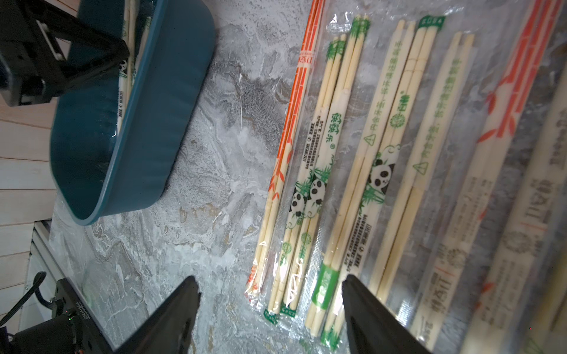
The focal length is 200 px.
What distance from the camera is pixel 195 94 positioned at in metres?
0.20

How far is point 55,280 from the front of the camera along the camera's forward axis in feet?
1.25

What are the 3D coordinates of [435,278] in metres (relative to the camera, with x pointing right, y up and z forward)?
(0.089, -0.053, 0.108)

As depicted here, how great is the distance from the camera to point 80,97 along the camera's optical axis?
25.1 cm

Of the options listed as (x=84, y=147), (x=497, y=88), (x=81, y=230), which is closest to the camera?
(x=497, y=88)

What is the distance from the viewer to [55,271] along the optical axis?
0.39 m

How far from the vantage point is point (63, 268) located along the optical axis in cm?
36.9

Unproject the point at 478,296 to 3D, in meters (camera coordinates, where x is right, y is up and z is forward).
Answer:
(0.107, -0.059, 0.103)

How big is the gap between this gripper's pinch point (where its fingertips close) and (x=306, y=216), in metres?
0.06

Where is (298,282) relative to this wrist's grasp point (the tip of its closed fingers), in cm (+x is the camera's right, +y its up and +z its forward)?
(1.8, -2.4, 5.2)

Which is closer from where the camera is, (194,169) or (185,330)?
(185,330)

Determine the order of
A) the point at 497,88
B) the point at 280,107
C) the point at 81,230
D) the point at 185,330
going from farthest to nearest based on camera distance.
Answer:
the point at 81,230
the point at 280,107
the point at 497,88
the point at 185,330

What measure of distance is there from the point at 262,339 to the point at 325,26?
0.768 feet

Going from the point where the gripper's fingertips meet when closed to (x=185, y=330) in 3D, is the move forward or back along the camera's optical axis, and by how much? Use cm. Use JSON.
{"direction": "back", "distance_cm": 1.9}

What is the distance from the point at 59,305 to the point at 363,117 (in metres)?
0.53

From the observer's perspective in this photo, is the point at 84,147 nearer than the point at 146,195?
No

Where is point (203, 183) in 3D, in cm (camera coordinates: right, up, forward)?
(-7.1, -0.8, 20.3)

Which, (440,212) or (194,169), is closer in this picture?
(440,212)

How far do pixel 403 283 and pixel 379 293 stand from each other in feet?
0.05

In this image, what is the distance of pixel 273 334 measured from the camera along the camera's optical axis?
0.519ft

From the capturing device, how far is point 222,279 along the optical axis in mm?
186

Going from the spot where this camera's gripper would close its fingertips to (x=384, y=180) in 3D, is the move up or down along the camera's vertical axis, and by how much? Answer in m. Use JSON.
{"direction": "up", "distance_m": 0.047}

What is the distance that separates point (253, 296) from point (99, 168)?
0.26m

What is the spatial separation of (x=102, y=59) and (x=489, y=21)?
29.6 cm

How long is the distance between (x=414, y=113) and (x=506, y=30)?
0.05m

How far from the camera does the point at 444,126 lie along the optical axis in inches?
4.29

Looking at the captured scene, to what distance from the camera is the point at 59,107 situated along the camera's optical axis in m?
0.24
